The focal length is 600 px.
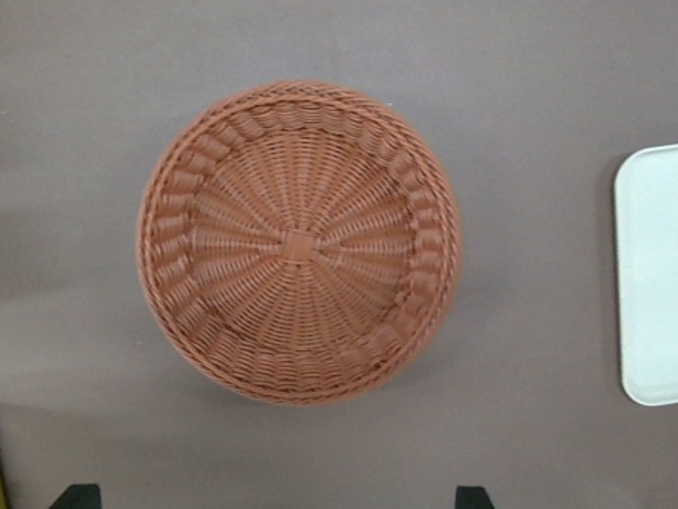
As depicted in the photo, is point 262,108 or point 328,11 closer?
point 262,108

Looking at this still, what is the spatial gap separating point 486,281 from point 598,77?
22.0 cm

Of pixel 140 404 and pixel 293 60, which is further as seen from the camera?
pixel 140 404

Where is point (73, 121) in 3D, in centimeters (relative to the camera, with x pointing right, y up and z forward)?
(-25.4, 12.7, 57.7)

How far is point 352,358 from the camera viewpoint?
585mm

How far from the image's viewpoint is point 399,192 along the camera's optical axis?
22.73 inches

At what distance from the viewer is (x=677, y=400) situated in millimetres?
630

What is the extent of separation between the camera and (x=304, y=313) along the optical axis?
59.5 centimetres

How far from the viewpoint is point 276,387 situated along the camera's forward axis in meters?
0.571

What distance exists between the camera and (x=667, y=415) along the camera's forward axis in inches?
24.98

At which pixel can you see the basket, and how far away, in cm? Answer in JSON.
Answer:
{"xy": [296, 241], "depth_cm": 58.6}

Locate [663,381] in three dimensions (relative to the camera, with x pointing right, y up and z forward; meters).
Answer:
(0.343, -0.135, 0.627)

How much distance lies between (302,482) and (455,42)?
0.472m

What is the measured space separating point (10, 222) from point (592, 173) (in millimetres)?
577

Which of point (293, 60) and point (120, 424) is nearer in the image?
point (293, 60)

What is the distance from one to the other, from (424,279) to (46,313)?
382 millimetres

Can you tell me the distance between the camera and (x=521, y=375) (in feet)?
2.046

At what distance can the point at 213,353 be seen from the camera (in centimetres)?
57.0
